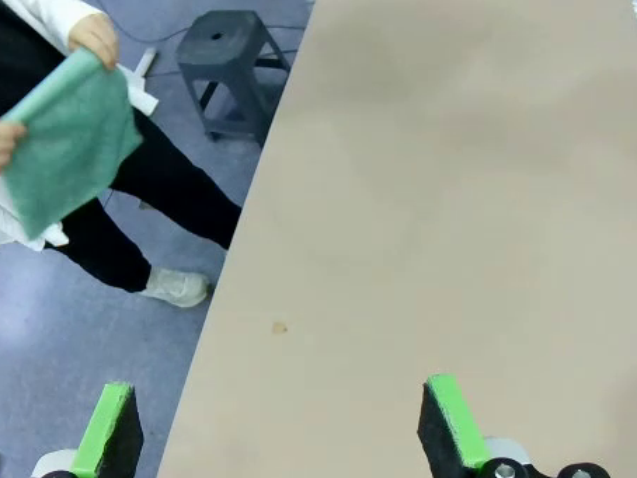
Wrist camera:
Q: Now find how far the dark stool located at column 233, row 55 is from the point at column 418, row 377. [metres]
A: 1.285 meters
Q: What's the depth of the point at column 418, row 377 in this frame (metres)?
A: 0.562 meters
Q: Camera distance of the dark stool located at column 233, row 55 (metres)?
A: 1.537 meters
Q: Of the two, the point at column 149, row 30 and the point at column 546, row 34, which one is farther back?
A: The point at column 149, row 30
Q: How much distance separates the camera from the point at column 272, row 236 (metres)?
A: 0.684 meters
